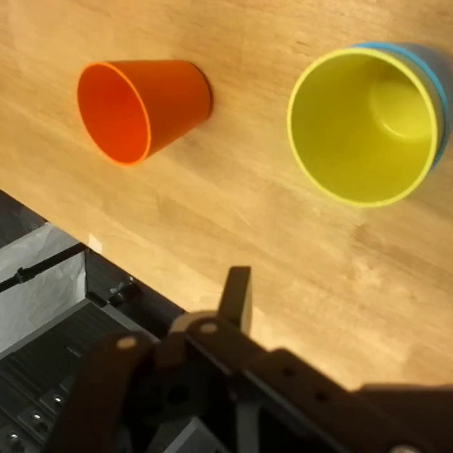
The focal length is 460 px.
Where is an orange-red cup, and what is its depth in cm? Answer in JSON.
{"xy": [143, 98], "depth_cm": 32.4}
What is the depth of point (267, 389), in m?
0.086
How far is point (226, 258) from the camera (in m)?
0.469
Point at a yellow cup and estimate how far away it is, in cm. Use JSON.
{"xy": [363, 112], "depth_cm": 30.0}
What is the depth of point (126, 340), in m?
0.108
